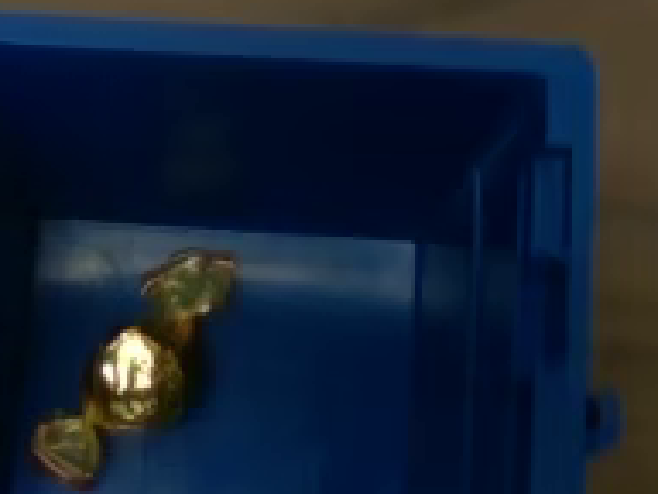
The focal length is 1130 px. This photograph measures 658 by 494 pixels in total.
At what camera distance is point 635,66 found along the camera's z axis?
26.7 centimetres

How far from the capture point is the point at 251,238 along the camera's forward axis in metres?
0.245

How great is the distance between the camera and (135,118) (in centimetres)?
19.3

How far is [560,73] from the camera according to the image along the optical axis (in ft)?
0.575

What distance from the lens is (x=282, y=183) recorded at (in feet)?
0.717

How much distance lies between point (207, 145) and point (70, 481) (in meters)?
0.075

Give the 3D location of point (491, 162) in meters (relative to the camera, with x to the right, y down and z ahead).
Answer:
(0.026, -0.014, 0.201)

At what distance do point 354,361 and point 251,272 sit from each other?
0.094 ft

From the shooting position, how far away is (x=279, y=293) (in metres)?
0.242

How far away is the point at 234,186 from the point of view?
22.1 cm

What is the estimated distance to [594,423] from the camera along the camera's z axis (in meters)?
0.162

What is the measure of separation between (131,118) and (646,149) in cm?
12.2

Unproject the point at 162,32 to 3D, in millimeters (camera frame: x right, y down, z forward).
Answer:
(-26, -32, 173)

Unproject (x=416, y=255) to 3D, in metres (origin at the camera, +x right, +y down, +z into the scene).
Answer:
(0.017, 0.002, 0.248)

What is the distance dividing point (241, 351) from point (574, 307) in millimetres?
91

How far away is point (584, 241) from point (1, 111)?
9.7 cm

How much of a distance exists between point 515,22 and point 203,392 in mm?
108

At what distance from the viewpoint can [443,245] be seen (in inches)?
9.26
